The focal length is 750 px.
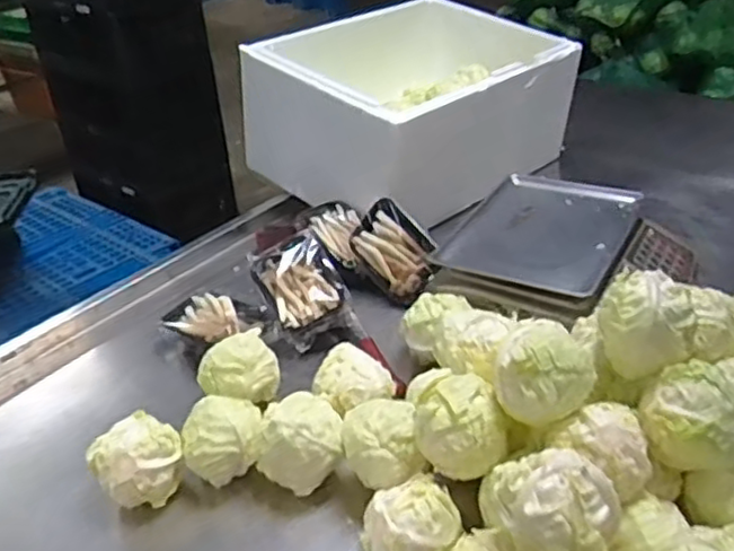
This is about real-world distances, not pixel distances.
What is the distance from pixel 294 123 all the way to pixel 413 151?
0.779ft

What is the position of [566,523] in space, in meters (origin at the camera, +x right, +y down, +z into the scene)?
(0.169, 0.210, 0.638)

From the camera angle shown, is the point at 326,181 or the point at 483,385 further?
the point at 326,181

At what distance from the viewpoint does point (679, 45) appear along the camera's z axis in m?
2.528

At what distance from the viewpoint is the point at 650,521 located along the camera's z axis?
706 mm

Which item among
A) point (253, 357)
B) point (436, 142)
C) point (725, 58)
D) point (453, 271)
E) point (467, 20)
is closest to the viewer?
point (253, 357)

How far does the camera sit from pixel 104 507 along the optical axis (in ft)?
2.978

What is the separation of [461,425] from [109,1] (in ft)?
7.229

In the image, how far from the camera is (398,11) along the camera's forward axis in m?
1.633

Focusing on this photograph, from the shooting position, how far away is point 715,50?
2.429 metres

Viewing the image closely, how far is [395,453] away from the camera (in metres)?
0.819

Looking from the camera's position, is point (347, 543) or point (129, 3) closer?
point (347, 543)

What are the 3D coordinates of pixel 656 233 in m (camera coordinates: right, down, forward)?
(0.467, -0.068, 1.219)

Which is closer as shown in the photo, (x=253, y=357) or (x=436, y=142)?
(x=253, y=357)

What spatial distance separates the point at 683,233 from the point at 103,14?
2.022 m

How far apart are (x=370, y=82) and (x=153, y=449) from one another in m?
1.101

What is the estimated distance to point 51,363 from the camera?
1.166 m

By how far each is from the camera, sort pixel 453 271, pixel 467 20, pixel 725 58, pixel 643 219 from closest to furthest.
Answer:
pixel 453 271 → pixel 643 219 → pixel 467 20 → pixel 725 58

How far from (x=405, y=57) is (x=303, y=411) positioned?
1046mm

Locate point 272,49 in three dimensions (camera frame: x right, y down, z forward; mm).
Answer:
(-182, -434, 1445)

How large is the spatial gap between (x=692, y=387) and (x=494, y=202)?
1.935 ft

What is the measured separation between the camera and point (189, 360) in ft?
3.728

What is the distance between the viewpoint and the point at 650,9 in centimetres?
258.7
